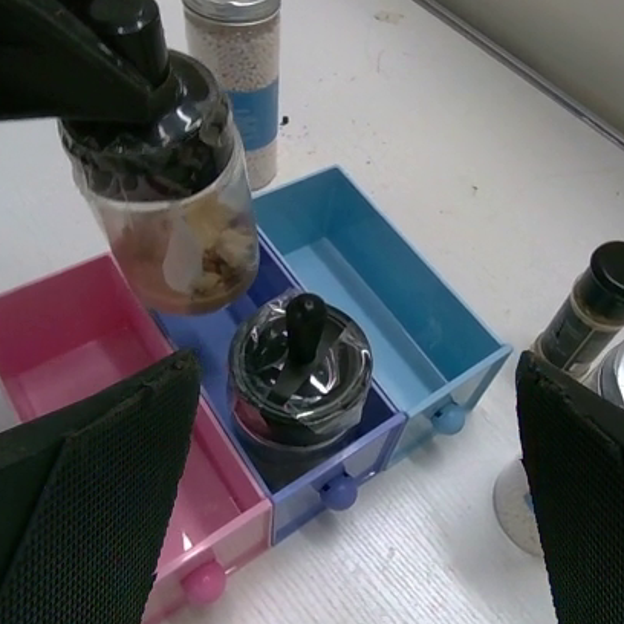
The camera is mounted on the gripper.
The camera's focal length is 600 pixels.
Operator: gripper has to go left to reach the slim dark bottle at (623, 277)?
Robot: no
Operator: How far to go forward till I'm level with the slim dark bottle at (623, 277)? Report lengths in m.
Robot: about 0.135 metres
